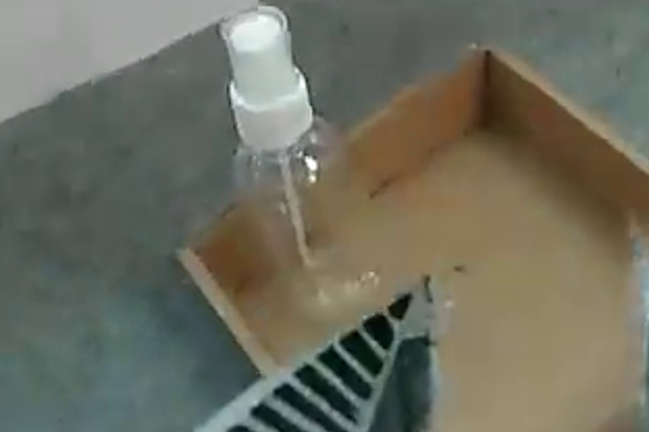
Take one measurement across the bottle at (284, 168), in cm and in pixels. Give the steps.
True size ≈ 3.8 cm
Edges: (237, 191), (342, 141)
Apparent size = sqrt((342 - 237)^2 + (191 - 141)^2) = 116 px
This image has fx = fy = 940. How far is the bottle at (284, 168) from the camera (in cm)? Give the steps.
Depth = focal length * true size / apparent size = 940 * 3.8 / 116 = 30.8 cm
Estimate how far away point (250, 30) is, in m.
0.26
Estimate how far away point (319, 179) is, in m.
0.31
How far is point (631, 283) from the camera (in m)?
0.36
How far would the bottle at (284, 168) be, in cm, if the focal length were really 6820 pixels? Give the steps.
Depth = focal length * true size / apparent size = 6820 * 3.8 / 116 = 223.4 cm
